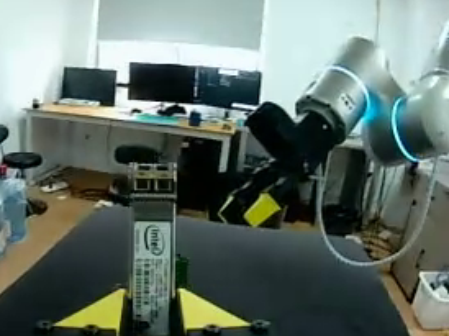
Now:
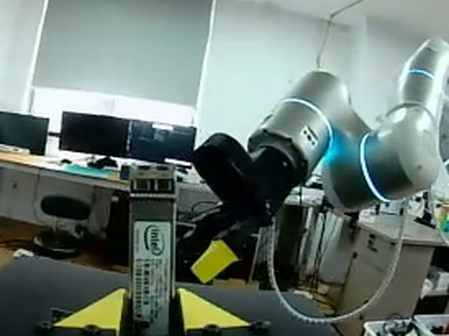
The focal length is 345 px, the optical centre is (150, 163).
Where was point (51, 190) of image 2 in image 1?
[123, 140]
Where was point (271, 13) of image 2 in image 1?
out of view
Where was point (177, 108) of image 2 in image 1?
[242, 53]
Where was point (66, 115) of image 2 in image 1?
[133, 66]
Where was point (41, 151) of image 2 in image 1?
[111, 102]
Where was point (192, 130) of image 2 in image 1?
[257, 74]
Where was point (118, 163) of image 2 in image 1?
[187, 109]
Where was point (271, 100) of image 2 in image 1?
[332, 43]
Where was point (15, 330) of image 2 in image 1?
[101, 271]
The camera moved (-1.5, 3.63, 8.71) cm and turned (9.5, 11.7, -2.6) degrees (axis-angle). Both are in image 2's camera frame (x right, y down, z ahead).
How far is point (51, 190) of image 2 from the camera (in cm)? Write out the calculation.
In image 1: (123, 140)
Lens distortion: small
Corrected for the turn = (123, 140) rotated by (-9.5, -11.7, 2.6) degrees = (49, 195)
Shift in y = 195 − 190 = 5 px, too small to triangulate
Estimated depth ≈ 320.2 cm
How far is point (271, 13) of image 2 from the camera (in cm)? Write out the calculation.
In image 1: out of view, so can't triangulate
Estimated depth ≈ 292.6 cm
